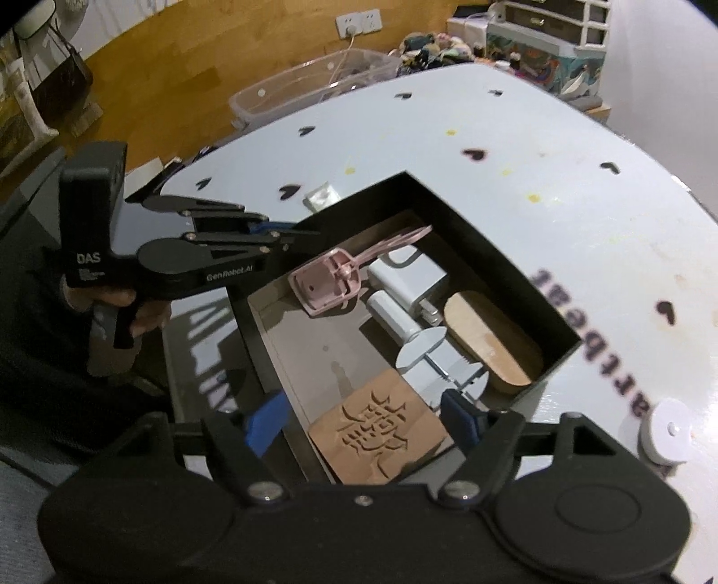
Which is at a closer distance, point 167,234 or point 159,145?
point 167,234

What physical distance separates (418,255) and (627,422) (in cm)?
21.9

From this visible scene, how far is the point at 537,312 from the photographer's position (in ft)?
0.64

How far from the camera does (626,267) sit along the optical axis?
0.25 metres

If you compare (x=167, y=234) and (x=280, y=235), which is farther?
(x=280, y=235)

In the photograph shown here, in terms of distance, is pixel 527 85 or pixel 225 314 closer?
pixel 225 314

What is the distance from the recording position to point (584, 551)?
0.03 meters

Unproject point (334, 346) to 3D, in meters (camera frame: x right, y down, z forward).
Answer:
(-0.026, 0.028, 0.266)

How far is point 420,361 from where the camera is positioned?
23.1 centimetres

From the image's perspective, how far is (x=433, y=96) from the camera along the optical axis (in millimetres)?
467

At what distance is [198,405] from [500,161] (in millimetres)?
422

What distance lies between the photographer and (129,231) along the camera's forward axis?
0.17 metres

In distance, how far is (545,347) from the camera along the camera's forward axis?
20.1 cm

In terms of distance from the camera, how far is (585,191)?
312 mm

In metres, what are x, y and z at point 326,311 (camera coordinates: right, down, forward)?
(-0.034, -0.001, 0.284)

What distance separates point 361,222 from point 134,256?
18.5 centimetres

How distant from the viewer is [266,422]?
11.1 cm

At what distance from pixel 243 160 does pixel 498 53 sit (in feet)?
3.28

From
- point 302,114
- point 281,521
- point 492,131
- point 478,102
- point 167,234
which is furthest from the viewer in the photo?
point 302,114

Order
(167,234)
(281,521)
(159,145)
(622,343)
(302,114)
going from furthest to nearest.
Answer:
(159,145) → (302,114) → (622,343) → (167,234) → (281,521)

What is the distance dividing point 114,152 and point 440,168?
1.095 ft

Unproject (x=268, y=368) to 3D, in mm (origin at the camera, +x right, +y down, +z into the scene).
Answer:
(-62, 36, 203)

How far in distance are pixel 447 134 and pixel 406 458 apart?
15.71 inches
